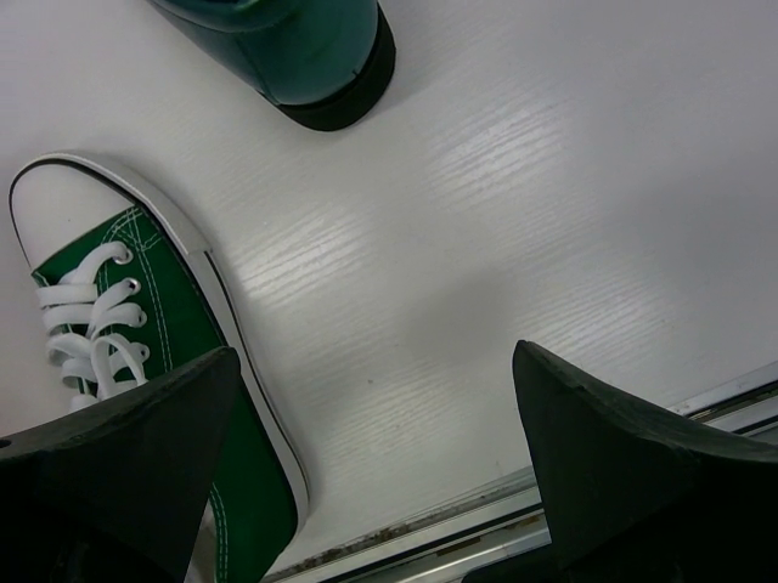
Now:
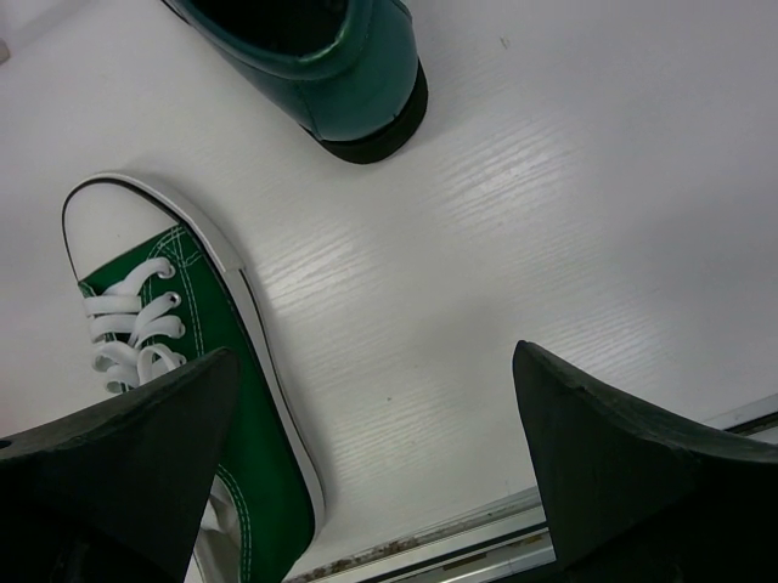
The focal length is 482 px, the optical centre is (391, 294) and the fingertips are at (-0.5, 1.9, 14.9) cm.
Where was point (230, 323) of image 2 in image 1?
[196, 309]
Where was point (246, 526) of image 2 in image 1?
[221, 521]
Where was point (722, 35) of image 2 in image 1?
out of view
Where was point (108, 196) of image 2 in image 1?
[57, 178]
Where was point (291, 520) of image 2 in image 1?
[271, 513]
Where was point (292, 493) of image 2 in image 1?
[272, 486]
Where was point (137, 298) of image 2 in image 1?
[93, 286]
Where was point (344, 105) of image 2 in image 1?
[294, 60]
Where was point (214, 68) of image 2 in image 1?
[165, 36]
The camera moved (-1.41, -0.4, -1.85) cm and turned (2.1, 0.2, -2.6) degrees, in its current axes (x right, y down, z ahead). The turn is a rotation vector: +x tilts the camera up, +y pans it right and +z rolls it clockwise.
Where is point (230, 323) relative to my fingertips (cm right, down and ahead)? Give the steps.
Same point in image 1: (196, 309)
Lens distortion: small
With the camera's turn undone = (196, 309) rotated by (-2.1, -0.2, 2.6) degrees = (193, 318)
Disparity in x = 193 − 230 = -37 px
Pixels from centre = 193 − 391 = -198 px
Depth = (focal length × move right − pixels from centre × move ahead) / disparity = (482 × (-1.41) − (-198) × (-1.85)) / (-37) = (-679.62 − 366.3) / (-37) = -1045.92 / (-37) = 28.3 cm
Right of the camera = (x − centre x) × depth / focal length = (230 − 391) × 28.3 / 482 = -9.5 cm
Down from the camera = (y − centre y) × depth / focal length = (323 − 294) × 28.3 / 482 = 1.7 cm
From the fingertips = (right, down, depth) − fingertips = (-9.5, 1.7, 28.3) − (-0.5, 1.9, 14.9) = (-9.0, -0.2, 13.4) cm
Would the fingertips close on that exact spot? no
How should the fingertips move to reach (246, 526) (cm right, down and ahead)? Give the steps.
Same point in image 1: (221, 521)
Lens distortion: small
With the camera's turn undone = (221, 521) rotated by (-2.1, -0.2, 2.6) degrees = (205, 535)
Disparity in x = 205 − 246 = -41 px
Pixels from centre = 205 − 391 = -186 px
Depth = (focal length × move right − pixels from centre × move ahead) / disparity = (482 × (-1.41) − (-186) × (-1.85)) / (-41) = (-679.62 − 344.1) / (-41) = -1023.72 / (-41) = 25.0 cm
Right of the camera ≈ -7.6 cm
Down from the camera ≈ 12.1 cm
From the fingertips = (right, down, depth) − fingertips = (-7.6, 12.1, 25.0) − (-0.5, 1.9, 14.9) = (-7.1, 10.2, 10.1) cm
Would the fingertips close on that exact spot? no
